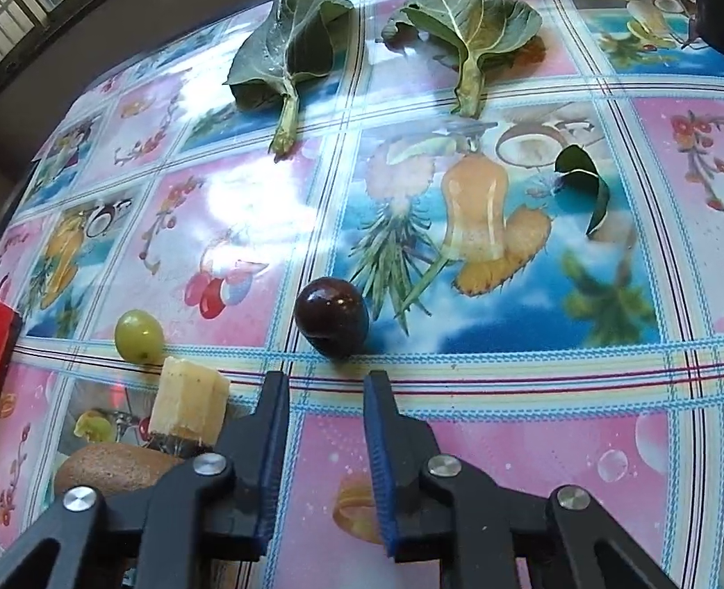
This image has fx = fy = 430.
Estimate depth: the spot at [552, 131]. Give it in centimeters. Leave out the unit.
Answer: 17.2
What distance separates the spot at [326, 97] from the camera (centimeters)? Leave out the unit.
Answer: 24.3
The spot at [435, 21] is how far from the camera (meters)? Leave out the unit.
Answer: 0.196
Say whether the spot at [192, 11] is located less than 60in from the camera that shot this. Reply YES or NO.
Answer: YES
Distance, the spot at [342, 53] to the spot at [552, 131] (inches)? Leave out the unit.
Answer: 6.5
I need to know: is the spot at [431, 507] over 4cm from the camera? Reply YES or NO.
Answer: YES
